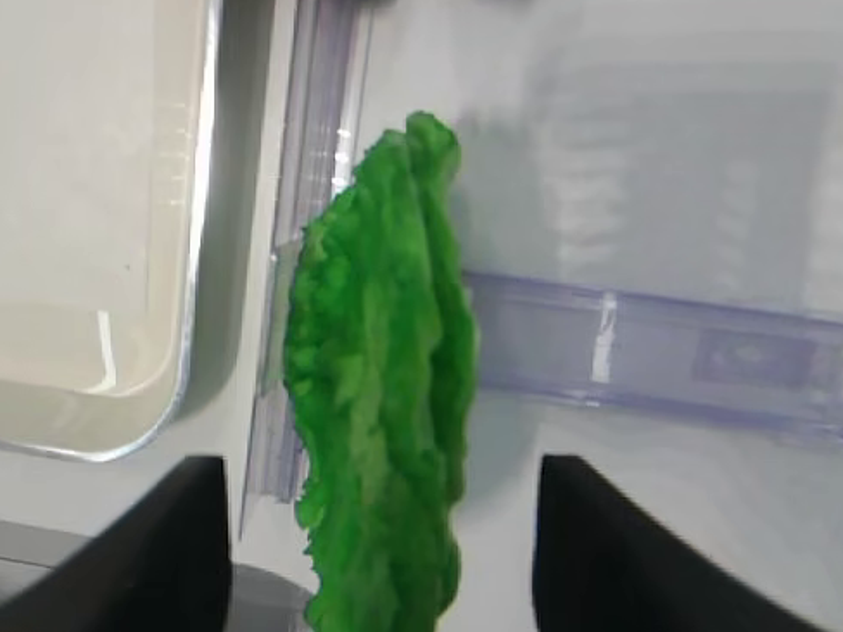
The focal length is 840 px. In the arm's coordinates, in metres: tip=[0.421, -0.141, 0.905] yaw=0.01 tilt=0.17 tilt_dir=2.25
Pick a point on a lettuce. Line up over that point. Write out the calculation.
Lettuce: pixel (384, 451)
Spot straight below the gripper: (401, 421)
Error right in the image ≈ -0.003 m
Error up in the image ≈ -0.007 m
Image right, in the arm's axes = (cos(yaw), sin(yaw)) = (cos(0.01), sin(0.01)) = (1.000, 0.010)
Image up, in the arm's axes = (-sin(yaw), cos(yaw)) = (-0.010, 1.000)
Move = error right × image right + error up × image up = -0.003 × (1.000, 0.010) + (-0.007) × (-0.010, 1.000) = (-0.003, -0.007) m
New position = tip + move = (0.421, -0.141) + (-0.003, -0.007) = (0.418, -0.148) m
Distance to move = √((-0.003)² + (-0.007)²) = 0.008 m
Lined up before moving (within 0.02 m)? 0.008 < 0.02, so yes
